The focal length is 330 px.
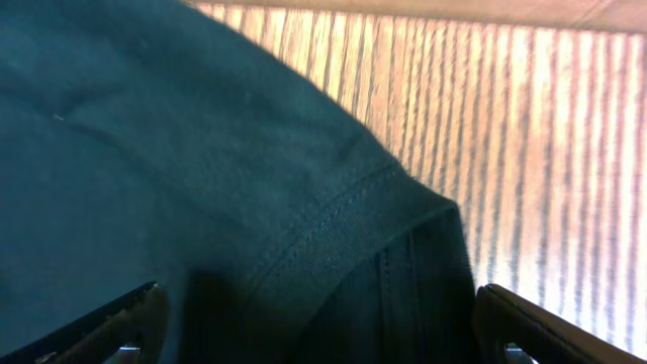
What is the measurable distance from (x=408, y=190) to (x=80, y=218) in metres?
0.12

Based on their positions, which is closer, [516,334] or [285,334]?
[516,334]

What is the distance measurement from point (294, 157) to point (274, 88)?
1.03 inches

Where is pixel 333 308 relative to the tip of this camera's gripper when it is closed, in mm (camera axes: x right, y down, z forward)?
(4, 7, 12)

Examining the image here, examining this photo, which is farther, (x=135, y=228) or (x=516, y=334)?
(x=135, y=228)

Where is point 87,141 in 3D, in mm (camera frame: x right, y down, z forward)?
(-86, -15, 121)

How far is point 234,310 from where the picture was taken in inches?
4.23

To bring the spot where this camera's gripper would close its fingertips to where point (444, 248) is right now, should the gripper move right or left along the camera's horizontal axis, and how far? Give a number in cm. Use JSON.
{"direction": "right", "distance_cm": 4.0}

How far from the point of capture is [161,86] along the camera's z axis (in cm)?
12.1

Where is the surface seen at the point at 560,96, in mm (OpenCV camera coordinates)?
(84, -29, 113)

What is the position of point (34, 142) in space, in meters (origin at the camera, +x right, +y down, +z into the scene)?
(-0.106, -0.014, 0.121)

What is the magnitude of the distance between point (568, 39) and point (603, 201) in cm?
5.8

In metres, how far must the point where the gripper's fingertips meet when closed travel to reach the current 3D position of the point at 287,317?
0.02

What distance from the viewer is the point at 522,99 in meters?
0.11

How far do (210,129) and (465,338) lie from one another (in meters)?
0.11

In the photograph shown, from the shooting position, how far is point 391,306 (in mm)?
105

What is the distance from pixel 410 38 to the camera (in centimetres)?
12.1

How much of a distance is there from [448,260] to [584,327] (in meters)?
0.04

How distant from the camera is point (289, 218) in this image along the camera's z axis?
0.372 ft

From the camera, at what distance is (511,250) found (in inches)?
4.15

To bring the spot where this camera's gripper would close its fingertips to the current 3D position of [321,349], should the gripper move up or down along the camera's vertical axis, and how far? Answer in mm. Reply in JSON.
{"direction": "down", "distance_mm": 19}

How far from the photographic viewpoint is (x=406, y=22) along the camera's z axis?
122 mm

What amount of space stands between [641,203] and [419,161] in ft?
0.23

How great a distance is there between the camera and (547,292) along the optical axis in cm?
10.2
